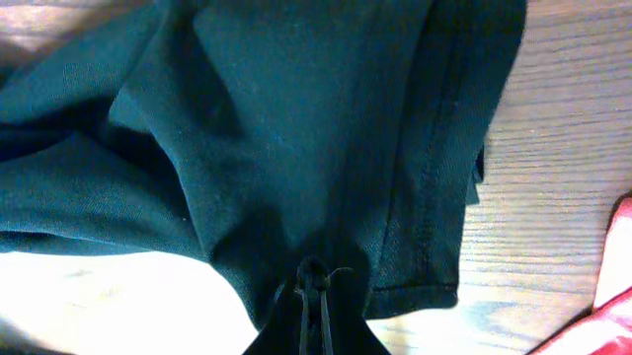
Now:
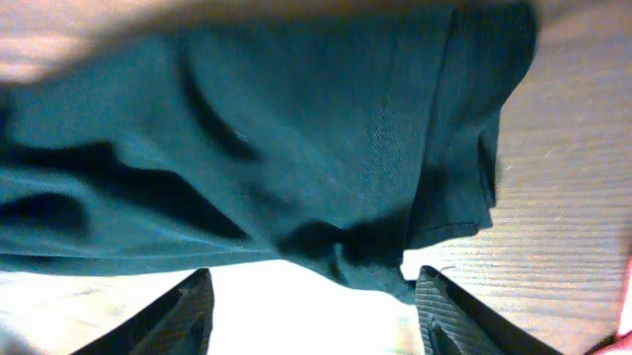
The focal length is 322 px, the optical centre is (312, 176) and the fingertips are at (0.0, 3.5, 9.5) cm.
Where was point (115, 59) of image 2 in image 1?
[113, 24]
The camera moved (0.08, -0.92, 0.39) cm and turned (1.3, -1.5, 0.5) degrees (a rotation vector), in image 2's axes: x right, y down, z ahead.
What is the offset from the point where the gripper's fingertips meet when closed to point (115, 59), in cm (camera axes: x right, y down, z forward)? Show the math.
Match in image 1: (113, 24)
Lens distortion: small, but the shift is too small to rely on once the turn is undone
Depth ≈ 14.0 cm
Right of the camera = (x − centre x) × depth / focal length = (115 − 312) × 14.0 / 322 = -8.6 cm
Down from the camera = (y − centre y) × depth / focal length = (59 − 176) × 14.0 / 322 = -5.1 cm
From the fingertips = (right, down, depth) − fingertips = (-8.6, -5.1, 14.0) − (0.0, 3.5, 9.5) = (-8.6, -8.6, 4.5) cm
If I closed now, would that point be between the fingertips? no
